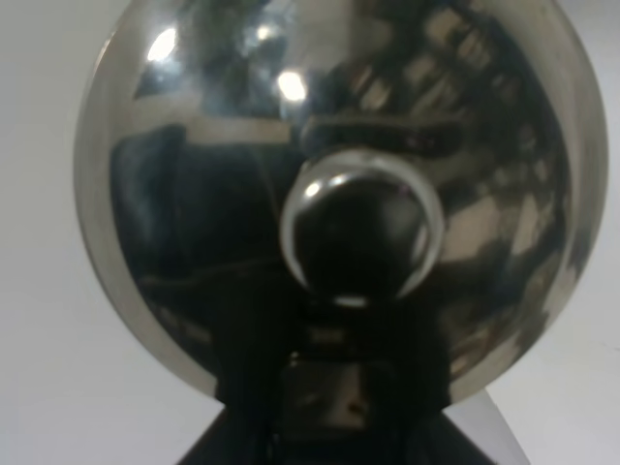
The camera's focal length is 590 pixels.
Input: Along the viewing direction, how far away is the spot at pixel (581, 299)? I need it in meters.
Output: 0.268 m
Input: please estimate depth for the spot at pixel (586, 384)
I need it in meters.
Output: 0.319 m
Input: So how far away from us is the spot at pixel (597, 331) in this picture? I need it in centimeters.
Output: 27.8 cm
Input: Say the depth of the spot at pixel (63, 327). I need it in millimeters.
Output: 311 mm
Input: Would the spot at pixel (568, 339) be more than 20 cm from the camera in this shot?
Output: yes
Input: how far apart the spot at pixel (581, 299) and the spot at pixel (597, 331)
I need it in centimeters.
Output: 2.3 cm
